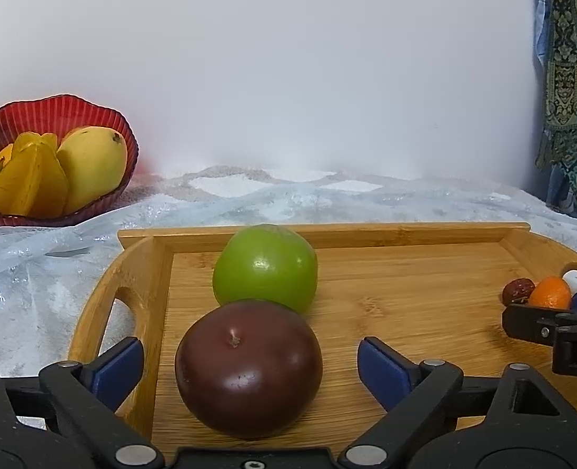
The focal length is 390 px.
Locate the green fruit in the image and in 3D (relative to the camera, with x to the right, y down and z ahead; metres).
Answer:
(265, 269), at (-0.012, 0.017, 0.197)

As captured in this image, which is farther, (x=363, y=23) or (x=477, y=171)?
(x=477, y=171)

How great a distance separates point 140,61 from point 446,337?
0.505m

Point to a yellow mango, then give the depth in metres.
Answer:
(92, 167), 0.347 metres

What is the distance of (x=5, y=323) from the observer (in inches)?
8.36

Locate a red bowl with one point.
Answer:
[44, 124]

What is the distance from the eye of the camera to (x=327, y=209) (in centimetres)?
42.1

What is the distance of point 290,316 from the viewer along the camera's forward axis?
0.172 m

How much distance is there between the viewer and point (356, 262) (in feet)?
0.971

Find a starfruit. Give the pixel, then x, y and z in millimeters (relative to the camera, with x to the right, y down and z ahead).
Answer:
(31, 177), at (-232, -54, 299)

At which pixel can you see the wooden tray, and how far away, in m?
(413,294), 0.265 m

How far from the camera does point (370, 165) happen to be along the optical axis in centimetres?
62.6

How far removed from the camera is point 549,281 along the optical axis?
21.7 centimetres

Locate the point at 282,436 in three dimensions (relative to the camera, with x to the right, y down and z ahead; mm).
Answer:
(-1, 91, 161)

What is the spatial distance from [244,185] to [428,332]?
1.065 ft

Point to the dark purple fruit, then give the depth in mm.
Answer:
(248, 368), 148 mm

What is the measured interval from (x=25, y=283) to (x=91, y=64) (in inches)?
14.50

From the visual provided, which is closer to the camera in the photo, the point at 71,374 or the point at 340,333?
the point at 71,374

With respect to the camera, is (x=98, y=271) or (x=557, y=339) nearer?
(x=557, y=339)

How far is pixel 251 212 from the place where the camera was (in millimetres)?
396

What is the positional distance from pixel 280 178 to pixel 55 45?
0.388m

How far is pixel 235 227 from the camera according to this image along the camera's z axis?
11.90 inches

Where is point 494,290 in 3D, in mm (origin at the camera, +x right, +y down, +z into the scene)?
(161, 42, 274)
